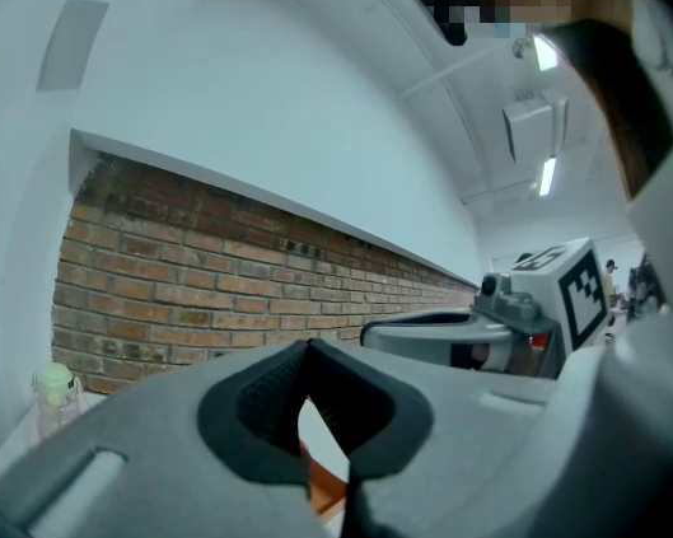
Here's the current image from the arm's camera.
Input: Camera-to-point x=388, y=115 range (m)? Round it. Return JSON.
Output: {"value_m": 1.26}
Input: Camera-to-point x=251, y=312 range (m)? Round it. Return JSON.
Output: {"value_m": 0.61}
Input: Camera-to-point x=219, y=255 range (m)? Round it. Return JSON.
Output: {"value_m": 0.54}
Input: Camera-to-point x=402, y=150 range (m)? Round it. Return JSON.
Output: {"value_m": 1.31}
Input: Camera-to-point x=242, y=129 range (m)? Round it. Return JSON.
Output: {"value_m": 0.45}
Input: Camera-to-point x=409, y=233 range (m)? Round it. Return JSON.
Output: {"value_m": 1.18}
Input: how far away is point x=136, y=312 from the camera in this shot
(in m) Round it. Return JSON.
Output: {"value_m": 0.36}
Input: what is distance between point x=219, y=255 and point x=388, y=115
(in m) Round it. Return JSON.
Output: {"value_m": 1.61}
